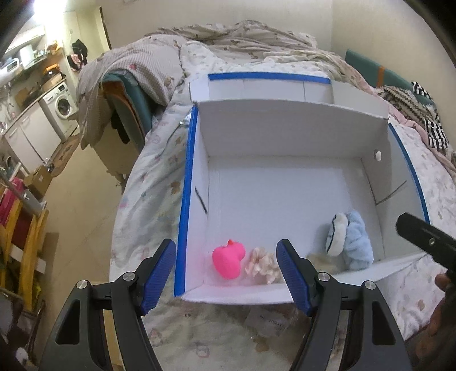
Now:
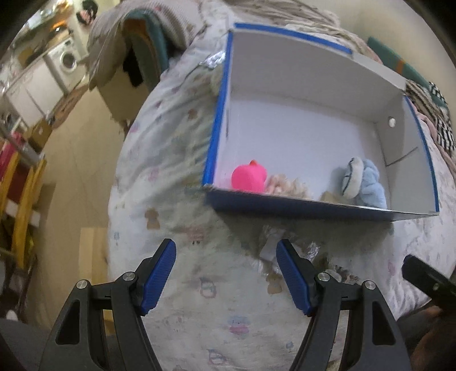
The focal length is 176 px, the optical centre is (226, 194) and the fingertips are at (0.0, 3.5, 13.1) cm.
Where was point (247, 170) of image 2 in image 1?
[223, 253]
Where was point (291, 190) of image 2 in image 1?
[269, 265]
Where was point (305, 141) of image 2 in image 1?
[285, 205]
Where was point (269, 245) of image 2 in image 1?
[252, 314]
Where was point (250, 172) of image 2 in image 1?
[226, 255]
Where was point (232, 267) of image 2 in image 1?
[221, 334]
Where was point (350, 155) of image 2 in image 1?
[334, 207]
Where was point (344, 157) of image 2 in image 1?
[328, 209]
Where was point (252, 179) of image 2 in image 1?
[227, 263]
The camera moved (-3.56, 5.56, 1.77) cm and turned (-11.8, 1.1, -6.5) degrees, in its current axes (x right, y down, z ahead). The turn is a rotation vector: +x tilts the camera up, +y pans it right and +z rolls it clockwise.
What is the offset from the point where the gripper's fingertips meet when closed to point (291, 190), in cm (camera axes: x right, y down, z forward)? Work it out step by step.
In image 1: (269, 265)
Lens distortion: too large to triangulate
Depth ≈ 20.4 cm
Right of the camera ≈ 7.9 cm
Down from the camera ≈ -0.5 cm
From the fingertips = (right, down, depth) − fingertips = (7.9, -0.5, 20.4) − (0.0, 3.5, 13.1) = (7.9, -4.0, 7.3) cm
If I closed now, would that point be between the fingertips? no
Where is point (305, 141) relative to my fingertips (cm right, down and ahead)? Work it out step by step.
In image 1: (285, 205)
Lens distortion: too large to triangulate
Depth ≈ 24.9 cm
Right of the camera ≈ 12.5 cm
Down from the camera ≈ -8.3 cm
From the fingertips = (right, down, depth) − fingertips = (12.5, -8.3, 24.9) − (0.0, 3.5, 13.1) = (12.5, -11.8, 11.8) cm
If I closed now, would that point be between the fingertips? no
